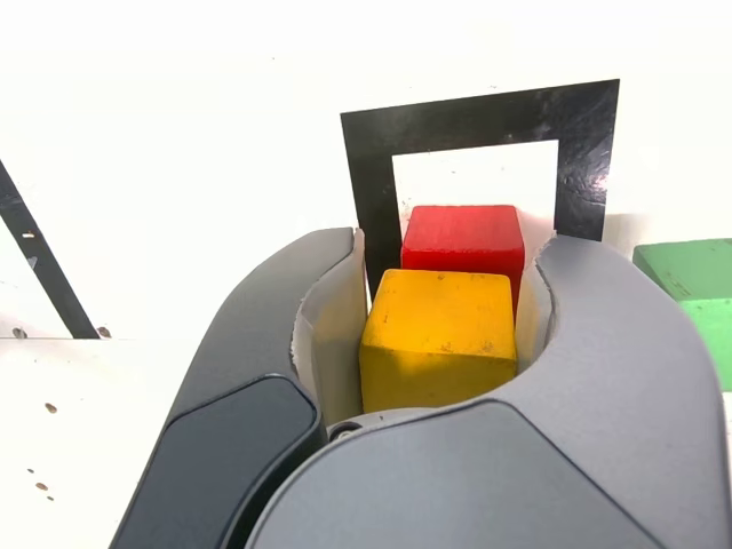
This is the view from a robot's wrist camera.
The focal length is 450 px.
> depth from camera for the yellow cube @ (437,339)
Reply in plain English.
Somewhere near 11.3cm.
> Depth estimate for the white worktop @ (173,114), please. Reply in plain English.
It's 18.4cm away.
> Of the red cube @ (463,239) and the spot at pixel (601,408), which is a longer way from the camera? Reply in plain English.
The red cube @ (463,239) lies farther out.
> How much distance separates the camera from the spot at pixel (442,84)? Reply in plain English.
Close to 15.8cm.
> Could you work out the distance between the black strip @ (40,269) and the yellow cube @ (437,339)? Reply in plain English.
23.7cm
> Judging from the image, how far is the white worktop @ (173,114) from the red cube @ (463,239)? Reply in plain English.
Somewhere around 12.9cm.
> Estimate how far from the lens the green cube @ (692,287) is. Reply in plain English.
I'd say 14.4cm.
